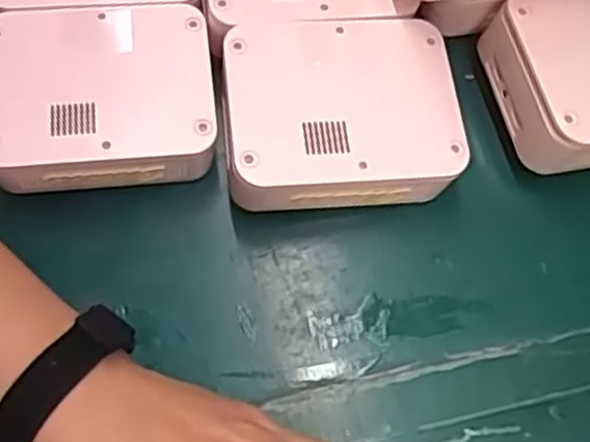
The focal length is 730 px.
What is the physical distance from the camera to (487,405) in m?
0.406

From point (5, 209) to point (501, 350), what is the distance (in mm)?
286

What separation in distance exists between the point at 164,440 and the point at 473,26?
0.297 metres

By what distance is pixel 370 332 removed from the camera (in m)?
0.415

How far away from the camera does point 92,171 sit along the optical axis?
0.397 meters

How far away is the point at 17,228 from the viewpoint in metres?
0.418

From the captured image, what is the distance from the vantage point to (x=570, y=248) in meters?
0.434

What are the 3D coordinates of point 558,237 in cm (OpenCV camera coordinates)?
(15.1, 0.7, 43.6)

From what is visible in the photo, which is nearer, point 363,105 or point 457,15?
point 363,105

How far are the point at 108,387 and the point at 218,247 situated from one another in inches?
4.93

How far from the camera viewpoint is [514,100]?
41.7 cm

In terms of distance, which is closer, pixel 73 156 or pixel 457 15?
pixel 73 156

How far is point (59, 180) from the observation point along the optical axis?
40.1 centimetres

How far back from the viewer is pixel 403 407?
1.330 feet

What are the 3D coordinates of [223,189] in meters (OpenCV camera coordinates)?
(-0.043, -0.020, 0.438)

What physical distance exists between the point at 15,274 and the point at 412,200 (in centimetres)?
21.8

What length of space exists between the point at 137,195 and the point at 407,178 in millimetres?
160

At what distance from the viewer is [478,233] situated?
434mm

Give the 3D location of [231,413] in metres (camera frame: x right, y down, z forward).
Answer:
(-0.029, 0.082, 0.337)

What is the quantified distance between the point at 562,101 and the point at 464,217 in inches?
3.48
